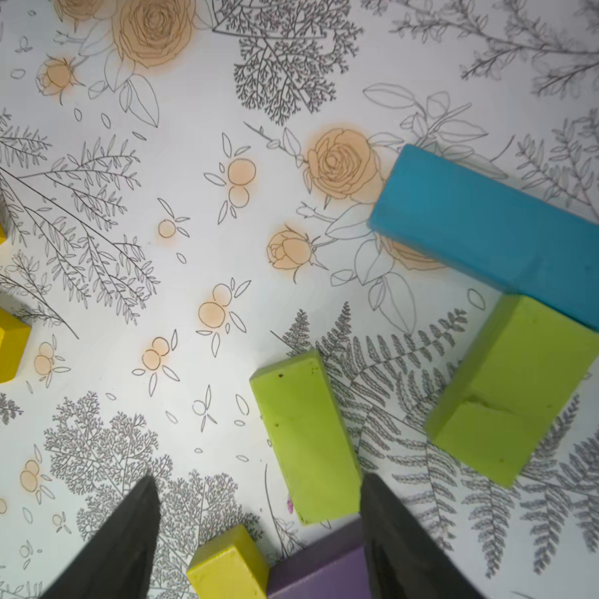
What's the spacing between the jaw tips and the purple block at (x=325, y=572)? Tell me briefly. Approximately 7 centimeters.
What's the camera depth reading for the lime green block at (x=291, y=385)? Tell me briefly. Estimated at 13 centimeters.
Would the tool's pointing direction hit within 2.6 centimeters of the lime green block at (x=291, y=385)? yes
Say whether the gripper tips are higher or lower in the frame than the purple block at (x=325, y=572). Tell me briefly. The gripper tips are higher in the frame.
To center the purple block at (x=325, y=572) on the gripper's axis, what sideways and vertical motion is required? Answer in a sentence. Move the gripper 3 centimeters right and 7 centimeters down.
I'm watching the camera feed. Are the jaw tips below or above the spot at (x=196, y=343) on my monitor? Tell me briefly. In the picture, the jaw tips are below the spot at (x=196, y=343).
